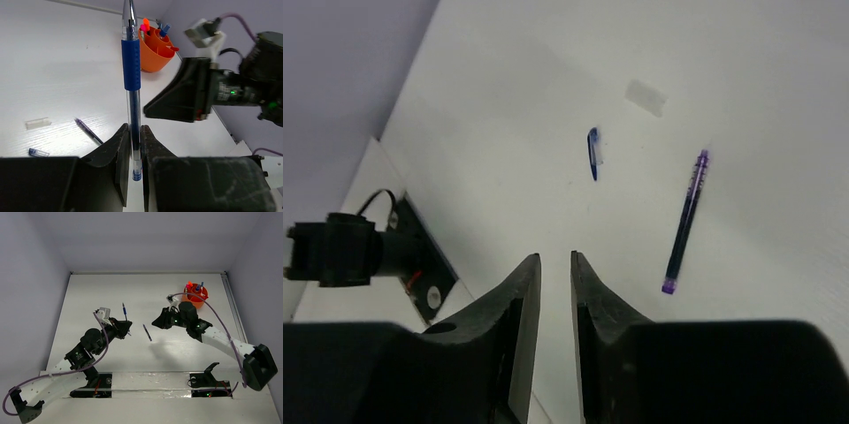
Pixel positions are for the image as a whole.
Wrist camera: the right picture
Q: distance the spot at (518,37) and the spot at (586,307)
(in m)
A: Somewhere around 0.421 m.
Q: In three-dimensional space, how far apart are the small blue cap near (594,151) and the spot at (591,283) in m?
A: My estimate is 0.246 m.
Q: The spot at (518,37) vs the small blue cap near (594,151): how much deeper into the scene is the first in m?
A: That's about 0.091 m.
